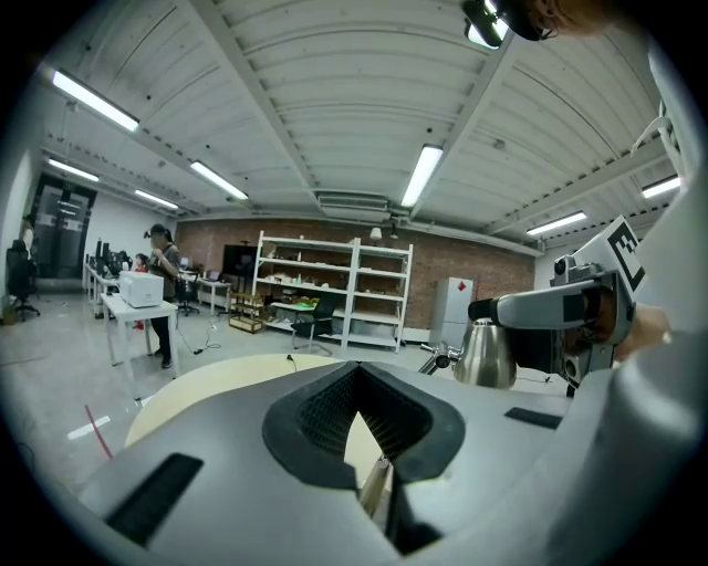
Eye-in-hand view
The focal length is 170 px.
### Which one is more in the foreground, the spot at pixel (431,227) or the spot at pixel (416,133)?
The spot at pixel (416,133)

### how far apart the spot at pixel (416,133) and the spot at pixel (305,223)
2.88 m

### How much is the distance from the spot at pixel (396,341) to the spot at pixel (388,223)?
2.45 m

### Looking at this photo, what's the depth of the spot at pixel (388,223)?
3.48 m

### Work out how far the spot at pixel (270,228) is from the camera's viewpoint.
3.67 m

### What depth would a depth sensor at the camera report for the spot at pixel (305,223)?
3.63 m

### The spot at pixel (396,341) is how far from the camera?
3.09 m

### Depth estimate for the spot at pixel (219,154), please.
1.71 m

